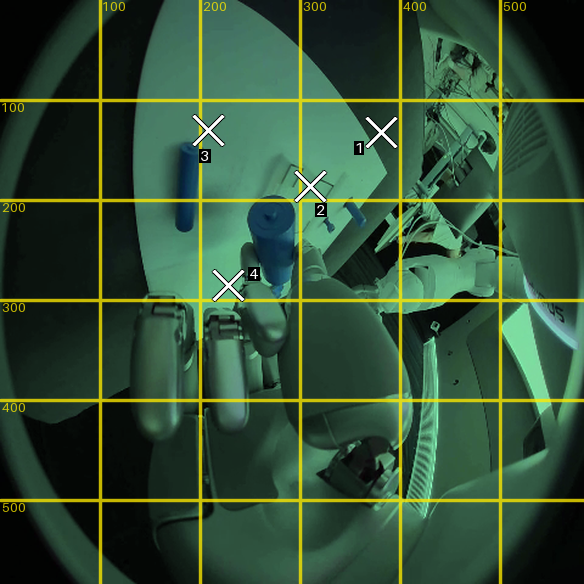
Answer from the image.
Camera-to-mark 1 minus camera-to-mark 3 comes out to ten centimetres.
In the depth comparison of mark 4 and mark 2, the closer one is mark 2.
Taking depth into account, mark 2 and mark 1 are fifteen centimetres apart.
